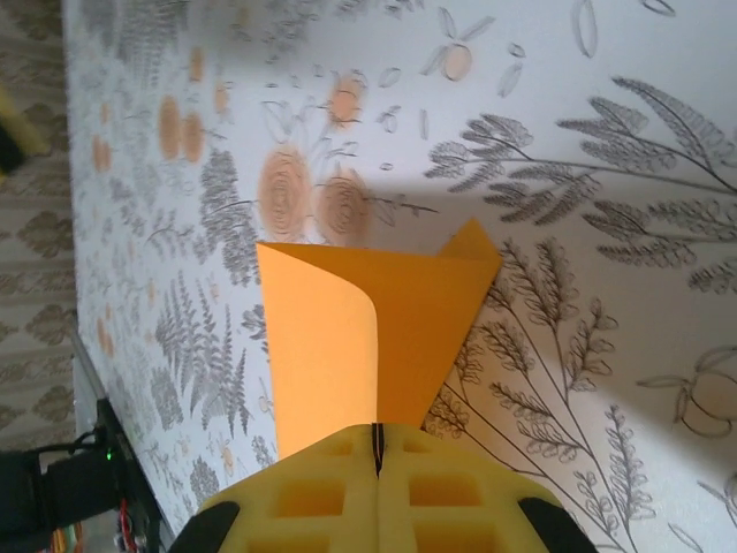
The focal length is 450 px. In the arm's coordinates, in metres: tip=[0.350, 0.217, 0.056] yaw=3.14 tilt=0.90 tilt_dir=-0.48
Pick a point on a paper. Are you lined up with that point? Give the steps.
Paper: pixel (347, 334)
Where the gripper would land if it went straight down: (496, 397)
Error right in the picture ≈ -0.028 m
Error up in the picture ≈ 0.018 m
Picture right, in the arm's axes = (cos(yaw), sin(yaw)) = (cos(3.14), sin(3.14)) = (-1.000, 0.002)
Picture up, in the arm's axes = (-sin(yaw), cos(yaw)) = (-0.002, -1.000)
Move = error right × picture right + error up × picture up = -0.028 × (-1.000, 0.002) + 0.018 × (-0.002, -1.000) = (0.028, -0.018) m
Target = tip + move = (0.350, 0.217) + (0.028, -0.018) = (0.378, 0.199) m
Distance to move = √(0.028² + (-0.018)²) = 0.033 m
Lined up (within 0.02 m)? 0.033 ≥ 0.02, so no
